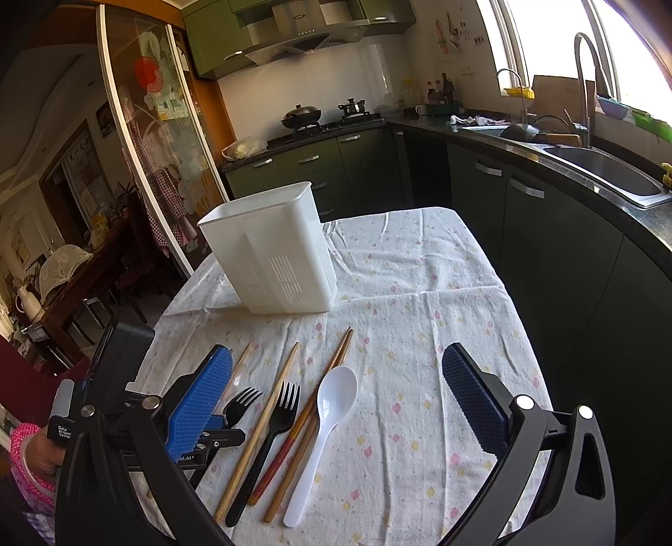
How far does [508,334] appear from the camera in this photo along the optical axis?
0.231 metres

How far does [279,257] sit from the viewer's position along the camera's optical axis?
11.40 inches

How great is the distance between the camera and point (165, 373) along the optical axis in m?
0.312

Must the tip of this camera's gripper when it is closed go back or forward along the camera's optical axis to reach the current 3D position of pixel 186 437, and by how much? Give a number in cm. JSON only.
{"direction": "back", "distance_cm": 6.6}

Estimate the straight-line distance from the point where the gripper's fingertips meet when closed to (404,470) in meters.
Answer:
0.138

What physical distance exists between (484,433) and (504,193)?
745mm

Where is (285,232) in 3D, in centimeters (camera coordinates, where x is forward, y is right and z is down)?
(26.5, -5.1, -4.7)

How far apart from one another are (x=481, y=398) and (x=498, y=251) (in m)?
0.827

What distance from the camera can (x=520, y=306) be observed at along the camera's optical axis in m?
0.637

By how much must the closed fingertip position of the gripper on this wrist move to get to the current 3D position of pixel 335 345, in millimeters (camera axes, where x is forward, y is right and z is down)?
(164, 1, 42)

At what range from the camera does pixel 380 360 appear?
261 mm

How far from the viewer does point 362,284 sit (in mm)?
363

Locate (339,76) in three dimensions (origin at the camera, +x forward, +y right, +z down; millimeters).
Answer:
(1768, 45, -1758)

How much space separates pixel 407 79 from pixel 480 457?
2.565m

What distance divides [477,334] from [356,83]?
93.10 inches

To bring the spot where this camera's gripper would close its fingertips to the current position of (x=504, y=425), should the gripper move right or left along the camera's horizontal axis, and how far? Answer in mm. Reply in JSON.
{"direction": "right", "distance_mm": 50}

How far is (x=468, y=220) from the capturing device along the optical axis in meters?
0.902

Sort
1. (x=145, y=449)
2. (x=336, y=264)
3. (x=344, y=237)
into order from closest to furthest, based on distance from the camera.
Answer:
(x=145, y=449)
(x=336, y=264)
(x=344, y=237)

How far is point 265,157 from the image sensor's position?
66.54 inches

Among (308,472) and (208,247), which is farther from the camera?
(208,247)

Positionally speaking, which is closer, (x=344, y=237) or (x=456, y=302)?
(x=456, y=302)

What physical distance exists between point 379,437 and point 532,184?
0.620 metres

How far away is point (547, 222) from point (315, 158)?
1603 millimetres

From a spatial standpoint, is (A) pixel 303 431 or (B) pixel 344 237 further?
(B) pixel 344 237

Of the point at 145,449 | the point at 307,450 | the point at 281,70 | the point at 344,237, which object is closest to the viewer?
the point at 145,449

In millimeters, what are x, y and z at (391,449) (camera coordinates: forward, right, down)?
(182, 49, 147)

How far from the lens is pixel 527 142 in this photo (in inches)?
23.07
